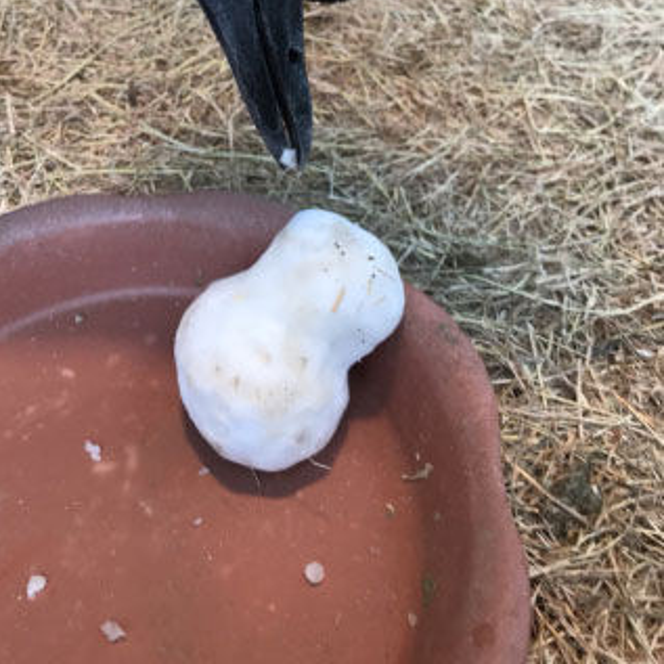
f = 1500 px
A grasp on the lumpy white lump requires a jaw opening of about 0.056 m.
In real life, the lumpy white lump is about 0.085 m long.
